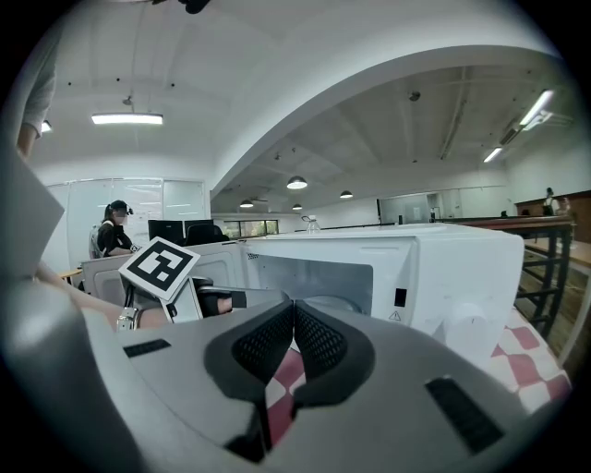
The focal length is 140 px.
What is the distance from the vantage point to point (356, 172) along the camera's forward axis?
5.13 meters

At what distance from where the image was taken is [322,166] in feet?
15.04

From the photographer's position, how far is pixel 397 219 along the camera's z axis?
4730mm

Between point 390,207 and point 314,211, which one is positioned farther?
point 314,211

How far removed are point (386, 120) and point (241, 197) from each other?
540.2 centimetres

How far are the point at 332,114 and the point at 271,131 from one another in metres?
2.03

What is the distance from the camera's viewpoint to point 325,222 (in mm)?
6364

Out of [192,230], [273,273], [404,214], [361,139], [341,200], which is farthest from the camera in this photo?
[341,200]

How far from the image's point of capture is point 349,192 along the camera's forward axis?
522.4 cm

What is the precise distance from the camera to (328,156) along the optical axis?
13.473ft

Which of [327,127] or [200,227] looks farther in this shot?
[327,127]

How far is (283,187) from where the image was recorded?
5.75 m

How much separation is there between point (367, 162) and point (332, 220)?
2.80 metres

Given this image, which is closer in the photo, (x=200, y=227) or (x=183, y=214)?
(x=200, y=227)

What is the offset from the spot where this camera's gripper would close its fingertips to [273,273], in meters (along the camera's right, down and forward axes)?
(-0.063, 0.065, 0.308)

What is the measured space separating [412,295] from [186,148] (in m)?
4.09

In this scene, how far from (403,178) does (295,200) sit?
15.423 feet

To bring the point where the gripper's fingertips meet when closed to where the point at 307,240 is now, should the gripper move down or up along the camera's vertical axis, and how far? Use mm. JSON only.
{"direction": "up", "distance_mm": 45}

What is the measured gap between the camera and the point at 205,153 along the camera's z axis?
2.74m

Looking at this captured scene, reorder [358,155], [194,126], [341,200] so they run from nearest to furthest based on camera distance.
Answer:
[194,126], [358,155], [341,200]

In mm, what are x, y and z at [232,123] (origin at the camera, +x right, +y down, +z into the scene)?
(-1239, -2159, 2115)

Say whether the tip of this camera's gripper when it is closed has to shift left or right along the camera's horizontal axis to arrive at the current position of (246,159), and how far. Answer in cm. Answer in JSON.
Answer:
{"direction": "left", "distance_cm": 74.9}

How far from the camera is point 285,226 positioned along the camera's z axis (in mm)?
6671

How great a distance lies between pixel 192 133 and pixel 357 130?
13.327 feet

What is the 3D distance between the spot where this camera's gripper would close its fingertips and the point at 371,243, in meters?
0.11

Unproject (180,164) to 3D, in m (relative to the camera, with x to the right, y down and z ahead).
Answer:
(-2.605, -1.583, 2.392)

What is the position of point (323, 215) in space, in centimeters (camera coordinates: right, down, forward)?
(126.3, -91.5, 638.3)
